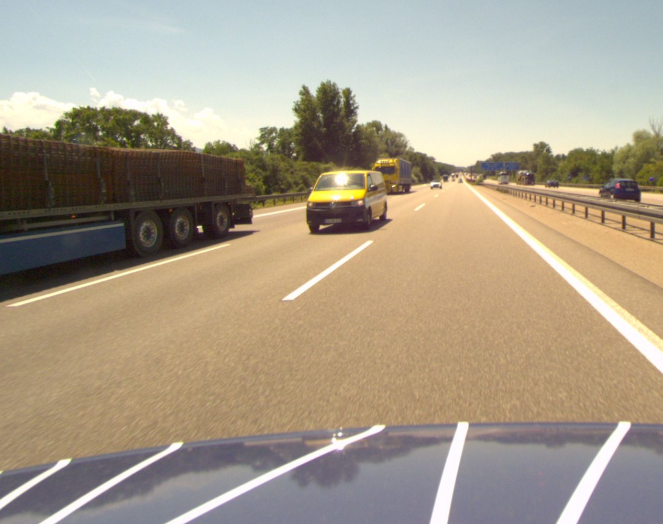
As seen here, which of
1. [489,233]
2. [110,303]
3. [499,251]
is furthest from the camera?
[489,233]

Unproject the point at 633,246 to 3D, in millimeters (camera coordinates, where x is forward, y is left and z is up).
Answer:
(9396, -6703, 197)

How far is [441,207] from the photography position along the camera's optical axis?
25080 mm

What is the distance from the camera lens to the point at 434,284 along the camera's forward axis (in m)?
7.43

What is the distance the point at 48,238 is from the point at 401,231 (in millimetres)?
8789

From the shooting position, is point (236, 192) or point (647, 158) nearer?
point (236, 192)

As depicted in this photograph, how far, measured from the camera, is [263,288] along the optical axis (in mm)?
8367

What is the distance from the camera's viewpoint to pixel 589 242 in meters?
10.3

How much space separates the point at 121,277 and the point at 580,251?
9.00 metres

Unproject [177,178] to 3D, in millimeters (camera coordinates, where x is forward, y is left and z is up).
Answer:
(13320, 3601, 2169)

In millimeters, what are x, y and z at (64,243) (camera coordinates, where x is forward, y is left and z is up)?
(10011, 4390, 431)

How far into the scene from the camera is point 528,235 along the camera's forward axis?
12.2m

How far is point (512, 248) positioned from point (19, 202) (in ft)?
29.4

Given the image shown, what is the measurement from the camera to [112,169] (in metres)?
11.1

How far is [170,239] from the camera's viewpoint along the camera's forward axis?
42.9ft

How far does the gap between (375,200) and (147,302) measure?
942 centimetres

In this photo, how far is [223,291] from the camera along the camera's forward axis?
27.6ft

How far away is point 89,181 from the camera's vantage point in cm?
1063

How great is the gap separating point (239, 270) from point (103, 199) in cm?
307

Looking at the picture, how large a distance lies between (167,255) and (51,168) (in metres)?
3.94

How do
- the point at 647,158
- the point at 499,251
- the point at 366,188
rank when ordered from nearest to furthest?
the point at 499,251 → the point at 366,188 → the point at 647,158

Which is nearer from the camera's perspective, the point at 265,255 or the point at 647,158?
the point at 265,255

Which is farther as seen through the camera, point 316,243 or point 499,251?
point 316,243
